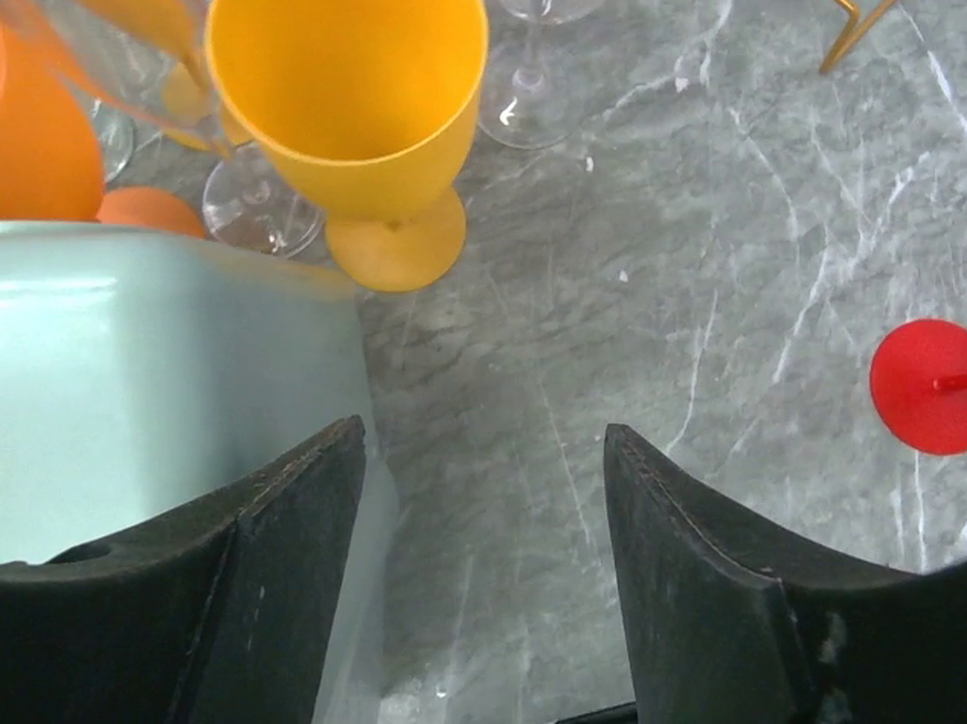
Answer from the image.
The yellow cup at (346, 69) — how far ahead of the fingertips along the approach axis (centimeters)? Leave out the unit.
16.5

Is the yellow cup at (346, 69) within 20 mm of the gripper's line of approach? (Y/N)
N

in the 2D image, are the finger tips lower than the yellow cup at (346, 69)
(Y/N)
Y

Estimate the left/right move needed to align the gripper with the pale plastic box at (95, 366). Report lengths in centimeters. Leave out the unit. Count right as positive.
-6.4

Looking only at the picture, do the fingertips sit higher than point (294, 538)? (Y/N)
Y

